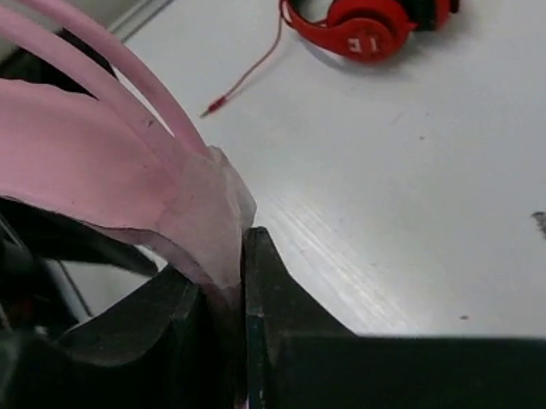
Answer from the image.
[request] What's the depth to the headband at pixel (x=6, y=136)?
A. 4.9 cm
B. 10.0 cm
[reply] B
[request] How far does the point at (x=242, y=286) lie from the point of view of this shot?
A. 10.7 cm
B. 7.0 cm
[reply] A
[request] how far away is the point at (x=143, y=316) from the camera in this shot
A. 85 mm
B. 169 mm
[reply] A
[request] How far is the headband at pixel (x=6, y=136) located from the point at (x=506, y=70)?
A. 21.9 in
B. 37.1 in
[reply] A
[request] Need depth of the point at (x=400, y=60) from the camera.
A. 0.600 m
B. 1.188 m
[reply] A
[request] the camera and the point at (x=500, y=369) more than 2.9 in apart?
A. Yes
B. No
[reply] B
